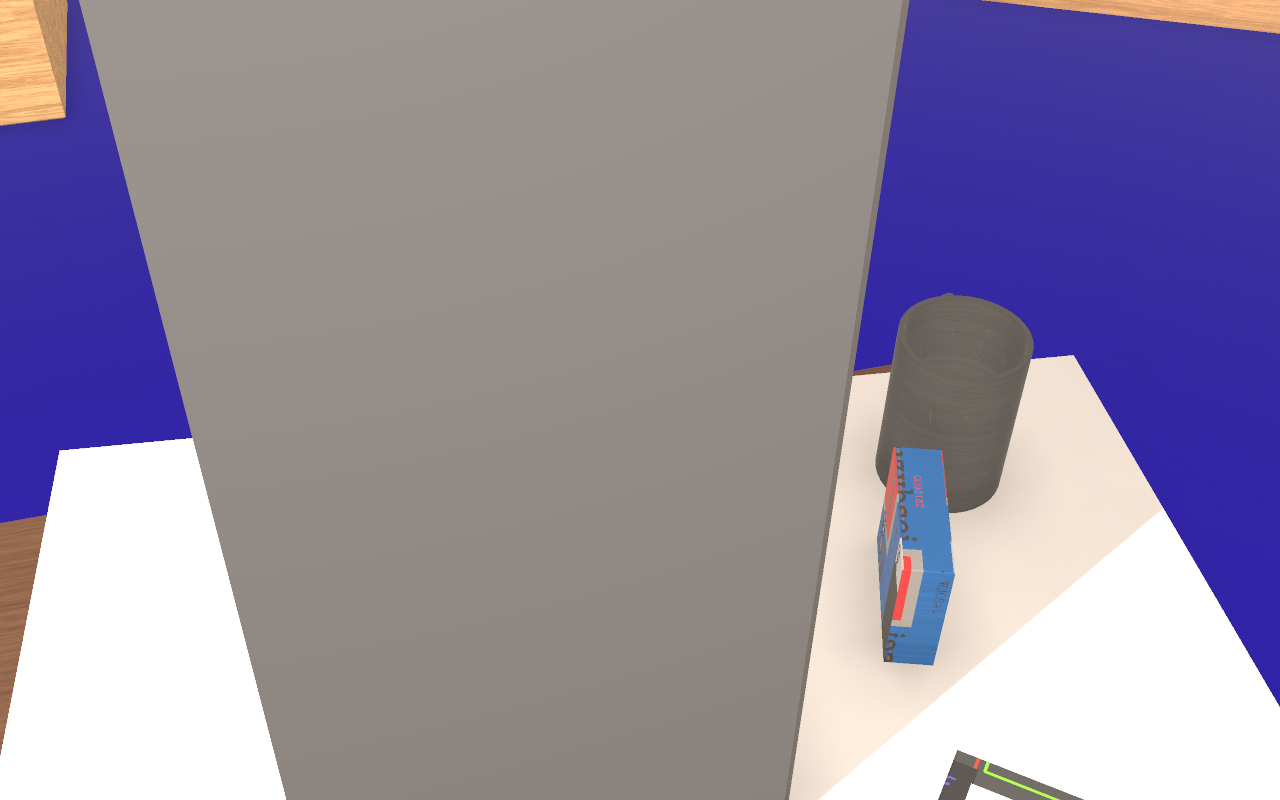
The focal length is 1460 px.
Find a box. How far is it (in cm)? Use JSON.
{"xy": [914, 556], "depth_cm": 72.3}
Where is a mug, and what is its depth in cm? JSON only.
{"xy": [953, 400], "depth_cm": 79.0}
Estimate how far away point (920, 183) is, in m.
2.683
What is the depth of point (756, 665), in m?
0.600
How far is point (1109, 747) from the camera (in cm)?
72.9
